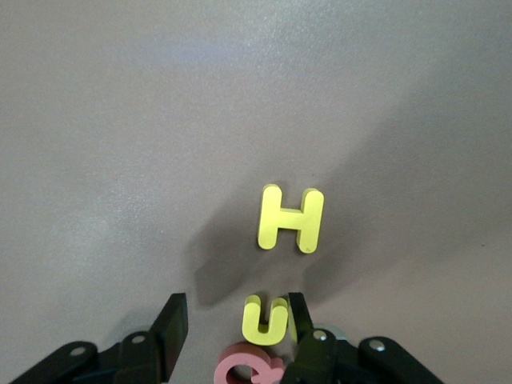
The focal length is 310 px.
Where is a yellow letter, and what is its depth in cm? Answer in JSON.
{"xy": [305, 220], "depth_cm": 15.1}
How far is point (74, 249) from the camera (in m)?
0.16
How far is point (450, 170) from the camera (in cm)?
15.4
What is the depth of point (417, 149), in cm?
15.2
